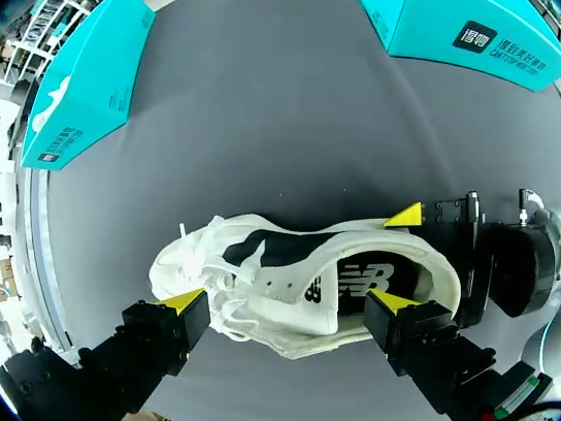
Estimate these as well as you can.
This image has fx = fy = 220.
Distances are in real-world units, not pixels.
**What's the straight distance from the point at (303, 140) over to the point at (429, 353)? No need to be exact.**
Around 8 inches

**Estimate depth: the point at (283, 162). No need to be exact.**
Around 9 inches

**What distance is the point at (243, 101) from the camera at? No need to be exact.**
Around 9 inches

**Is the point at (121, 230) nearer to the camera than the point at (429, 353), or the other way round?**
The point at (429, 353)

